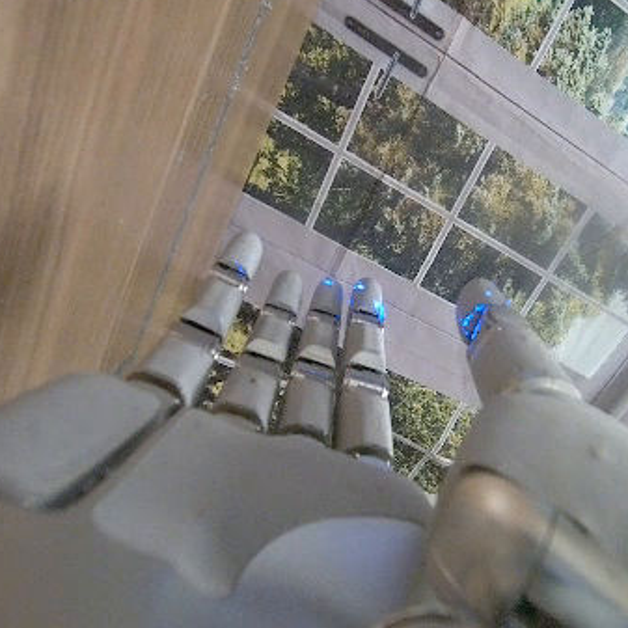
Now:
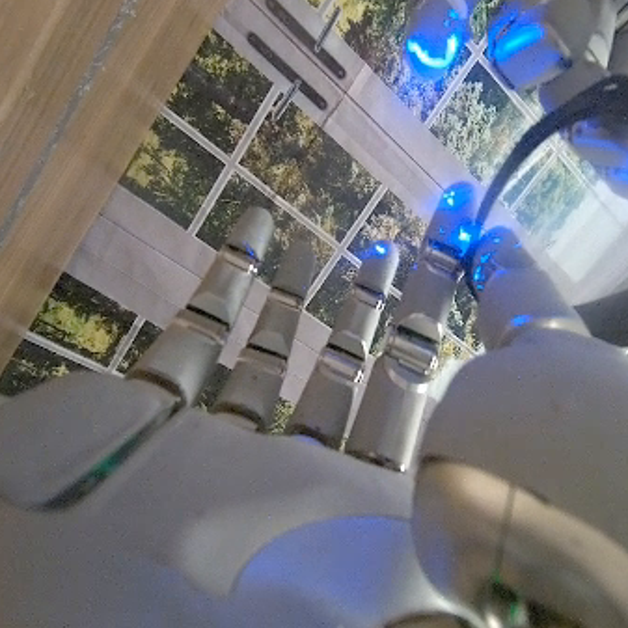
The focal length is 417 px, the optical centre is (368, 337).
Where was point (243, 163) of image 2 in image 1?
[350, 148]
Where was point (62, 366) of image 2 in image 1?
hidden
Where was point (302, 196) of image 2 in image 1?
[409, 170]
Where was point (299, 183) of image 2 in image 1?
[405, 158]
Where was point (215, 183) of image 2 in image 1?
[326, 174]
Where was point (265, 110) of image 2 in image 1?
[367, 91]
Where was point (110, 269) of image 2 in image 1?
hidden
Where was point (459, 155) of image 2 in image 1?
[572, 92]
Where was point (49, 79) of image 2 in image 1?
[214, 81]
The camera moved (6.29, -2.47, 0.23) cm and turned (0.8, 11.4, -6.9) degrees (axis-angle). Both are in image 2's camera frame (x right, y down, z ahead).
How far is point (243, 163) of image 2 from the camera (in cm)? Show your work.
Match in image 1: (350, 148)
Lens distortion: small, but non-square pixels can throw off triangulation
Estimated depth ≈ 59.8 cm
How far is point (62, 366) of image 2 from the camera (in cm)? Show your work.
Match in image 1: hidden, so can't triangulate
Estimated depth ≈ 65.8 cm
